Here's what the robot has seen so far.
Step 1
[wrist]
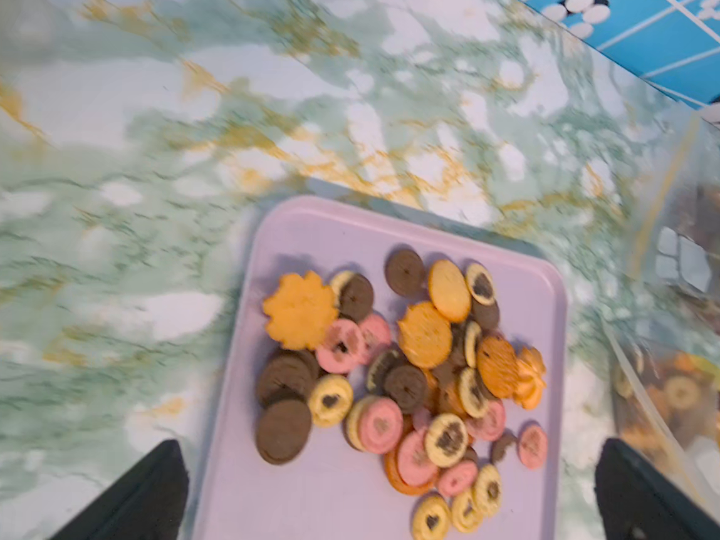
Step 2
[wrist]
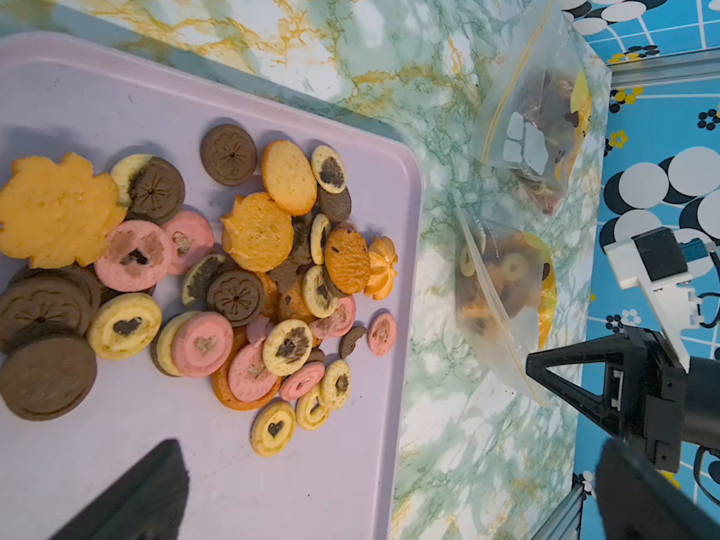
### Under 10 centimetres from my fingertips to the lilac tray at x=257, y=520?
no

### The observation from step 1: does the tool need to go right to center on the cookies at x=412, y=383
yes

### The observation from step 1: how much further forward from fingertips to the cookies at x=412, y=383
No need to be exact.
Measured along the approach axis, the fingertips are short of the cookies at x=412, y=383 by 14 centimetres.

